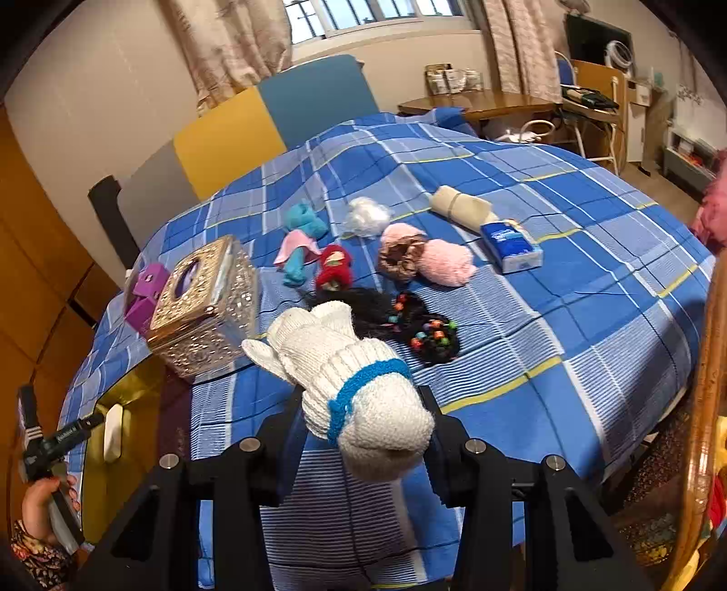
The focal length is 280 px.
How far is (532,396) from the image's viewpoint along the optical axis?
19.3 centimetres

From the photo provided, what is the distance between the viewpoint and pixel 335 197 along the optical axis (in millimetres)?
541

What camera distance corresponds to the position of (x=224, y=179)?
84.3 centimetres

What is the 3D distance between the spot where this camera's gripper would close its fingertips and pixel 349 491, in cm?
11.7

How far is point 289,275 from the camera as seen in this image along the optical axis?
0.37m

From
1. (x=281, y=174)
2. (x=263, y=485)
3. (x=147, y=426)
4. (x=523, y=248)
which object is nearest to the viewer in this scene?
(x=263, y=485)

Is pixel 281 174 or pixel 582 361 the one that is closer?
pixel 582 361

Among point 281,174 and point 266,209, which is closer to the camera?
point 266,209

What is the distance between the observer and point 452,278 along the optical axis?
284mm

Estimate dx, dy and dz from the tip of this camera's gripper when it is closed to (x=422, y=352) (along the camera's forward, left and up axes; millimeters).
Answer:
(113, -53, 6)

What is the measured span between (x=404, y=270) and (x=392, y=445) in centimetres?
24.0

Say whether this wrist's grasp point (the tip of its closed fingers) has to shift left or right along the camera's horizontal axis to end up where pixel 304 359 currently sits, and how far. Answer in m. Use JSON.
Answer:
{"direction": "left", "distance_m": 0.026}

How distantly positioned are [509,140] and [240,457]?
1148 mm

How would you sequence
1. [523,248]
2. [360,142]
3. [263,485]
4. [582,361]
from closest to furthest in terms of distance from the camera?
[263,485] → [582,361] → [523,248] → [360,142]

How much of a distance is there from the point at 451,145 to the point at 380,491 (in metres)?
0.72

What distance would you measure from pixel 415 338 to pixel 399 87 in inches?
53.30

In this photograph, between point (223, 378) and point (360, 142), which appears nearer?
point (223, 378)

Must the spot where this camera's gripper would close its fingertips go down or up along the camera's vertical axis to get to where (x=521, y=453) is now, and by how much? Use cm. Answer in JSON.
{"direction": "down", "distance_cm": 6.6}

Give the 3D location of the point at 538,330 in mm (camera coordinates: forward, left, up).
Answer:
(227, -167, -12)

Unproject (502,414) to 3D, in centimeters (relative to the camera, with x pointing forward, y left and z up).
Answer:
(19.5, -11.3, -7.7)

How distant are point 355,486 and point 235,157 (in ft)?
3.41

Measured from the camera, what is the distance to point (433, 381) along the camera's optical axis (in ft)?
0.77

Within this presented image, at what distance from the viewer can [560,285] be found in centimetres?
24.9

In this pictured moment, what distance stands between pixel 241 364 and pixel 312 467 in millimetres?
158

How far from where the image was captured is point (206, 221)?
66.1 cm

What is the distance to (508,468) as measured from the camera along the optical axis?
0.06 metres

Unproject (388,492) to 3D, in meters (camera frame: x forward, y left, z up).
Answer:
(0.182, -0.020, -0.132)
